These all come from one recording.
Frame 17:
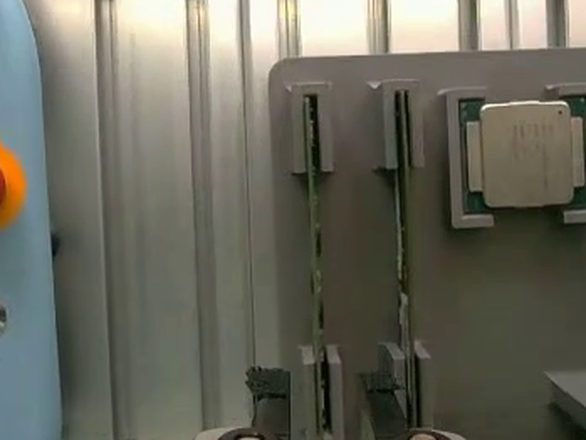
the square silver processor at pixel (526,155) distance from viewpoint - 27.0 cm
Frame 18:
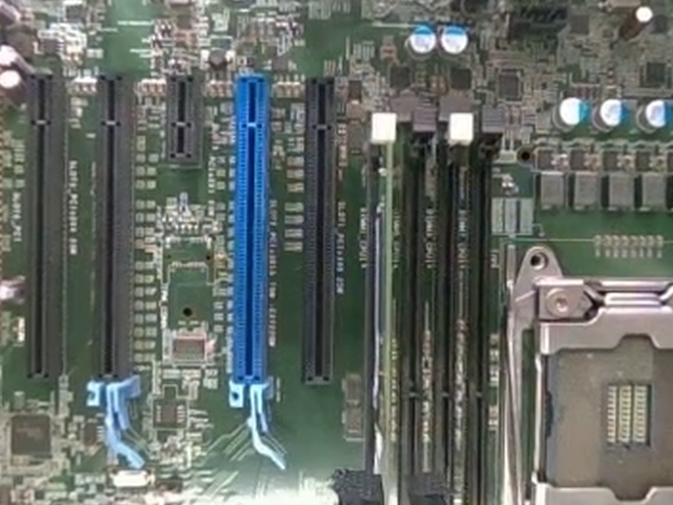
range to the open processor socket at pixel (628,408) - 22.9 cm
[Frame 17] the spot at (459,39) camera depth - 29.1 cm
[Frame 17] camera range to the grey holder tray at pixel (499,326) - 28.9 cm
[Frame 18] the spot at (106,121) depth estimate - 22.2 cm
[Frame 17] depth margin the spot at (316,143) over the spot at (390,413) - 13.5 cm
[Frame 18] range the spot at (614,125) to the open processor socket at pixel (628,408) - 8.7 cm
